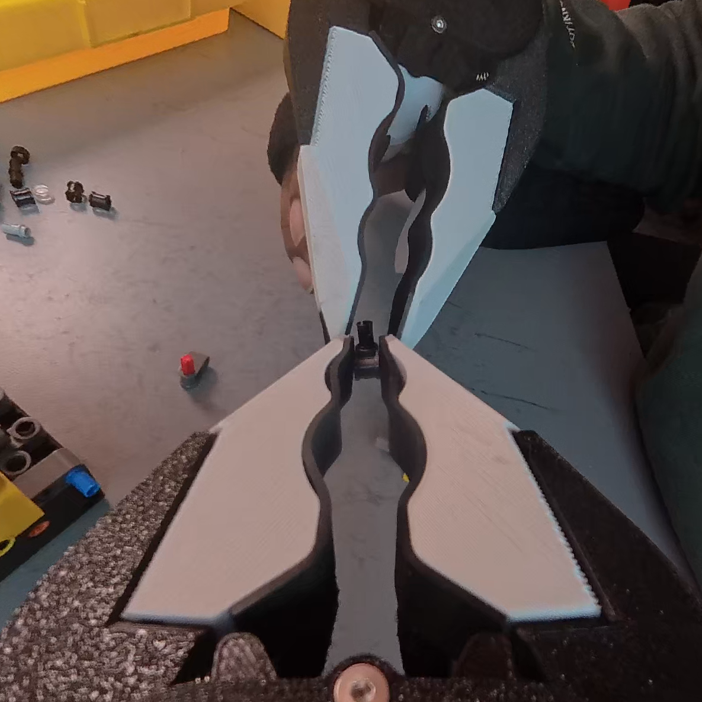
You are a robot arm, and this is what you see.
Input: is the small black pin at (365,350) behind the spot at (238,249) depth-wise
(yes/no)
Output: No
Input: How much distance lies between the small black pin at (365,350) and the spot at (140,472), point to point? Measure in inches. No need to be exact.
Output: Straight line: 4 inches.
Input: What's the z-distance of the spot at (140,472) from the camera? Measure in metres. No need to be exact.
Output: Approximately 0.18 metres.
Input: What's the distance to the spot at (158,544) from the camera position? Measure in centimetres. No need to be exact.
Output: The spot at (158,544) sits about 7 centimetres away.
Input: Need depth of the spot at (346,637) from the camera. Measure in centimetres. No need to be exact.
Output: 16 centimetres, roughly.
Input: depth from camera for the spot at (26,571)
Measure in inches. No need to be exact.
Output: Estimated at 6 inches.
